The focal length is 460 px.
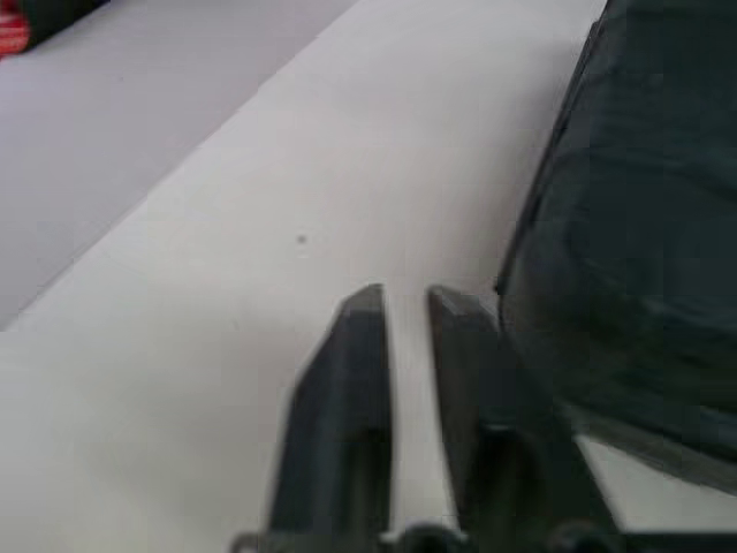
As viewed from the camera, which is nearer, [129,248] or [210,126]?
[129,248]

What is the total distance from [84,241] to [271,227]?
0.087 meters

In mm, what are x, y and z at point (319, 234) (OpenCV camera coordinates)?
(-19, -17, 182)

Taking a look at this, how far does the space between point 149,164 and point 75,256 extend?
6.2 centimetres

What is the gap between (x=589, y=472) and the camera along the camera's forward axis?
62mm

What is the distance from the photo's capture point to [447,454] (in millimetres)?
71

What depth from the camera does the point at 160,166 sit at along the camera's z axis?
0.746 ft

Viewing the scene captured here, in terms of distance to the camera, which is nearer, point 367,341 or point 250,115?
point 367,341

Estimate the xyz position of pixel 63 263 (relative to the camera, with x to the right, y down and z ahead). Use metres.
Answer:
(-0.131, -0.006, 0.194)

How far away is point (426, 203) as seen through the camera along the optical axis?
0.191m

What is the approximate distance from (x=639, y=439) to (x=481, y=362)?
8.9 cm

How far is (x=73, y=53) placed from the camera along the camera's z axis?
308 millimetres

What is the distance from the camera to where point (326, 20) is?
0.313 meters

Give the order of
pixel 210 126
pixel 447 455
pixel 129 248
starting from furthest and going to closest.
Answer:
pixel 210 126, pixel 129 248, pixel 447 455

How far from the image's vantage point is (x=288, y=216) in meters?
0.191

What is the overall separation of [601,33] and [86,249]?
24.1 cm

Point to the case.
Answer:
[632, 229]

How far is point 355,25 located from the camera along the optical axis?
30.3 cm
